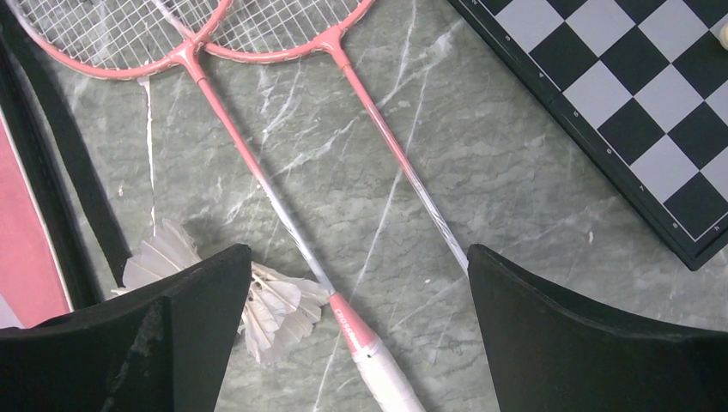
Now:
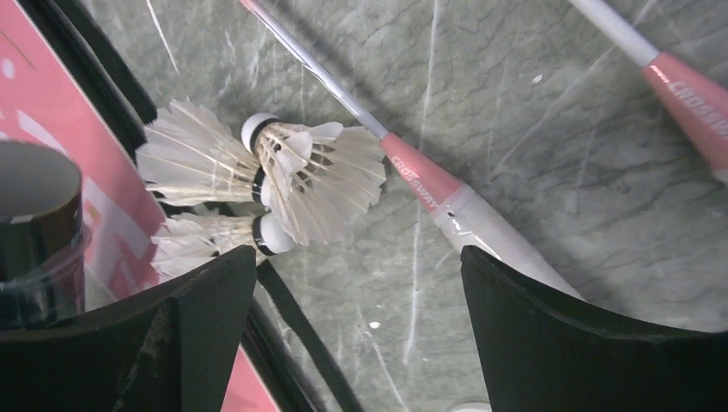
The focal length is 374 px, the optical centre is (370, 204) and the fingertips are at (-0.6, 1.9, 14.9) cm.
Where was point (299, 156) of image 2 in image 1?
[286, 301]
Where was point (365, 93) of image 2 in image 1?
[320, 256]
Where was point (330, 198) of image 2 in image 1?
[273, 326]
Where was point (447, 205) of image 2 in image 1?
[367, 349]
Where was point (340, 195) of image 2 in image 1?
[282, 326]
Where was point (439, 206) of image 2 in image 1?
[361, 349]
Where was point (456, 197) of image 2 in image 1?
[373, 345]
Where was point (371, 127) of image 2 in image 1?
[326, 285]
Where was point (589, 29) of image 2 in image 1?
[456, 264]
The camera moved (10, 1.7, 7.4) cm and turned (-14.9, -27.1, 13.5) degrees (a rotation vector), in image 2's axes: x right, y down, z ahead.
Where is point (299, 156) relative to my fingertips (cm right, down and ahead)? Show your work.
In image 1: (286, 301)
Lens distortion: small
Without the rotation = (286, 301) rotated by (14.9, 27.1, -13.5) degrees = (479, 197)
Parallax in x = 479 - 299 = 180 px
Pixels from centre = 479 - 370 = 109 px
Depth = (focal length · move right - pixels from centre · move ahead) / parallax = (374 · 10 - 109 · 7.4) / 180 = (3740 - 806.6) / 180 = 2933.4 / 180 = 16.3 cm
Right of the camera = (x - centre x) · depth / focal length = (299 - 370) · 16.3 / 374 = -3.1 cm
Down from the camera = (y - centre y) · depth / focal length = (156 - 204) · 16.3 / 374 = -2.1 cm
From the fingertips = (right, down, depth) - fingertips = (-3.1, -2.1, 16.3) - (-0.6, 1.9, 14.9) = (-2.5, -4.0, 1.4) cm
Between the fingers? no
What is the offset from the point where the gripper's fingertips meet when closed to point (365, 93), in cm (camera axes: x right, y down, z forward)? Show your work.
In image 1: (320, 256)
Lens distortion: small
Without the rotation = (320, 256) rotated by (14.9, 27.1, -13.5) degrees = (504, 146)
Parallax in x = 504 - 365 = 139 px
Pixels from centre = 504 - 370 = 134 px
Depth = (focal length · move right - pixels from centre · move ahead) / parallax = (374 · 10 - 134 · 7.4) / 139 = (3740 - 991.6) / 139 = 2748.4 / 139 = 19.8 cm
Right of the camera = (x - centre x) · depth / focal length = (365 - 370) · 19.8 / 374 = -0.3 cm
Down from the camera = (y - centre y) · depth / focal length = (93 - 204) · 19.8 / 374 = -5.9 cm
From the fingertips = (right, down, depth) - fingertips = (-0.3, -5.9, 19.8) - (-0.6, 1.9, 14.9) = (0.3, -7.8, 4.9) cm
Between the fingers? no
